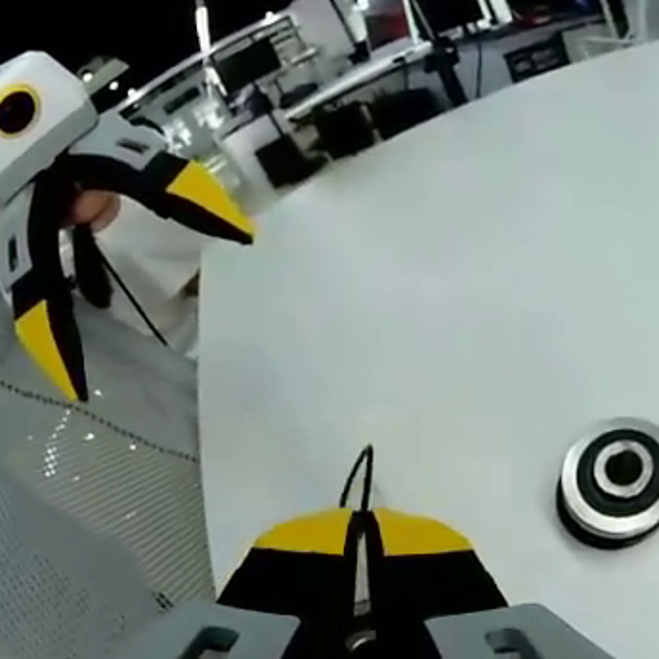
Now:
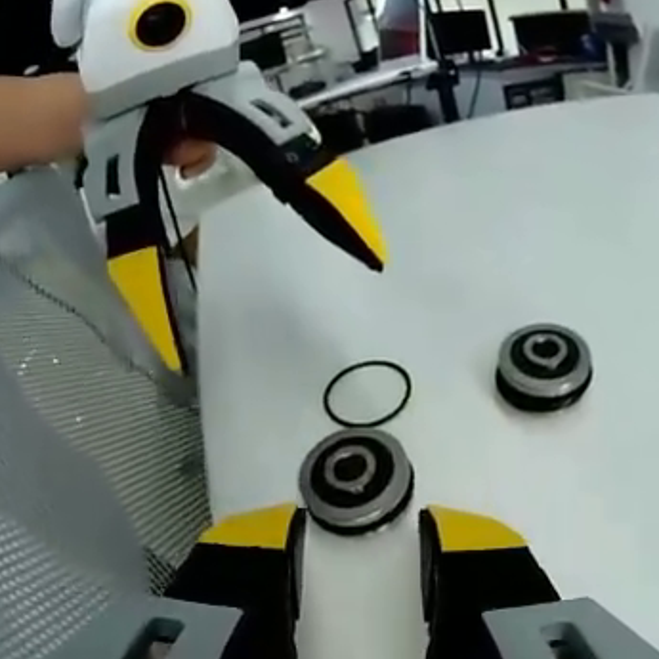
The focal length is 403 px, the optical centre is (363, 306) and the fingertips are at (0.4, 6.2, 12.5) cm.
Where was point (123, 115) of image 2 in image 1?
[17, 196]
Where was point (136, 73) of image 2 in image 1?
[13, 158]
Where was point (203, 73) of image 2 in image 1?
[69, 137]
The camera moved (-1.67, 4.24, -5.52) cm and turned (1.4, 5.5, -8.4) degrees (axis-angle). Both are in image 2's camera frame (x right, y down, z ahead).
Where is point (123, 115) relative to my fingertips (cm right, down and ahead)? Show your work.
Same point in image 1: (17, 196)
Lens distortion: too large to triangulate
Depth ≈ 15.1 cm
Right of the camera ≈ -11.4 cm
Down from the camera ≈ -9.1 cm
Offset = (right, down, depth) - fingertips = (-11.4, -9.1, 15.1) - (0.4, 6.2, 12.5) = (-11.8, -15.3, 2.6) cm
Between the fingers? no
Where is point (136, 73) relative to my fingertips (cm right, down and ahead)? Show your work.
Same point in image 1: (13, 158)
Lens distortion: too large to triangulate
Depth ≈ 13.5 cm
Right of the camera ≈ -10.0 cm
Down from the camera ≈ -10.3 cm
Offset = (right, down, depth) - fingertips = (-10.0, -10.3, 13.5) - (0.4, 6.2, 12.5) = (-10.4, -16.5, 1.0) cm
Between the fingers? no
